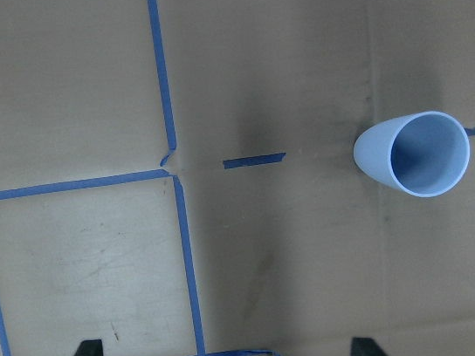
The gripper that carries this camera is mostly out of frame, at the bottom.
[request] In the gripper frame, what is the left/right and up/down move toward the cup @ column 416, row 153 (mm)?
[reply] You'd move 228 mm right and 76 mm up.
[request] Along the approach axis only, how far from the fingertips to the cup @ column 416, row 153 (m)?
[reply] 0.293 m more.
